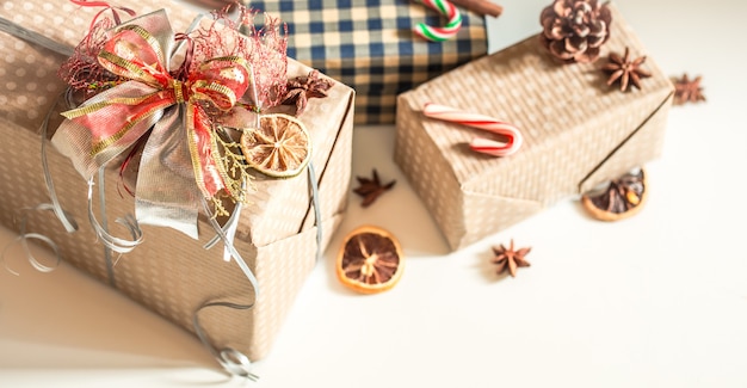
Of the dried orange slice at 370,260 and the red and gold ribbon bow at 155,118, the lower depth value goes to the red and gold ribbon bow.
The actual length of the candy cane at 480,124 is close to 7 cm.
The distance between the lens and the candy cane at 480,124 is 108 cm.
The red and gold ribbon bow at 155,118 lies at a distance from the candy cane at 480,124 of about 24 cm.
